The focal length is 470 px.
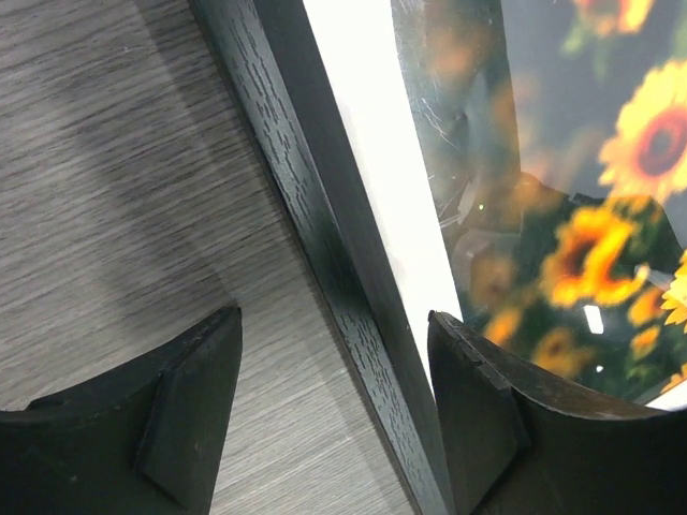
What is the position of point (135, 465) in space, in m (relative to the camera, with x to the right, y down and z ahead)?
(-0.033, 0.033, 0.073)

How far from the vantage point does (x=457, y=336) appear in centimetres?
11.3

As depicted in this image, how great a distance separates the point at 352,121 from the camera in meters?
0.13

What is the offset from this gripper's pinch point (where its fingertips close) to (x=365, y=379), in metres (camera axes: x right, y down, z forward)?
(0.012, 0.028, 0.027)

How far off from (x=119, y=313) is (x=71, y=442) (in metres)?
0.09

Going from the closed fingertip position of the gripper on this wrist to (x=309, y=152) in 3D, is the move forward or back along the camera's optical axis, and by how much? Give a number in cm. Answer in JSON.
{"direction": "back", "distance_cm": 2.4}

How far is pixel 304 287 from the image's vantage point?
154mm

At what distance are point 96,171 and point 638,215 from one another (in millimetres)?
192

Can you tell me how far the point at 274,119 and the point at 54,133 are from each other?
0.05 metres

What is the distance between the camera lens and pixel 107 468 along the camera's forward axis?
64 millimetres

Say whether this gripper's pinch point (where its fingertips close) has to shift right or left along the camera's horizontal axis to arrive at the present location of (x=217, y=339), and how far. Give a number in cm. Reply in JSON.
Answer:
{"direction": "left", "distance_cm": 2.9}

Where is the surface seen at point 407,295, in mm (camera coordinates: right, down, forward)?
(22, 13, 160)

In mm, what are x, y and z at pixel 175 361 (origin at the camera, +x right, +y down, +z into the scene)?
(-35, 21, 95)

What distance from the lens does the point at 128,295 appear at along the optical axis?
0.14m

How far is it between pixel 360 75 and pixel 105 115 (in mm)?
65

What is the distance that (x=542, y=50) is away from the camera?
138 mm

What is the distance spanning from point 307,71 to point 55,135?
0.06m

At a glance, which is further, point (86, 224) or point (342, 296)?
point (342, 296)

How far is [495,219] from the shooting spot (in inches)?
6.28

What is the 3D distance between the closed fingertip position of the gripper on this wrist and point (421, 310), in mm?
35

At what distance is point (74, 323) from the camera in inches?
5.24

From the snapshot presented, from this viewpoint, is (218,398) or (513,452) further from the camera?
(218,398)

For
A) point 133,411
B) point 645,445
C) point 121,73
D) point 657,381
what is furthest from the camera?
point 657,381

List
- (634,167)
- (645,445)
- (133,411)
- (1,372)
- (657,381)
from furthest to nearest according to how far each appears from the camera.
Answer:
(657,381), (634,167), (1,372), (133,411), (645,445)

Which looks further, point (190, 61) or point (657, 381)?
point (657, 381)

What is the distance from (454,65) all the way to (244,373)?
0.391ft

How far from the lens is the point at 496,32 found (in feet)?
0.43
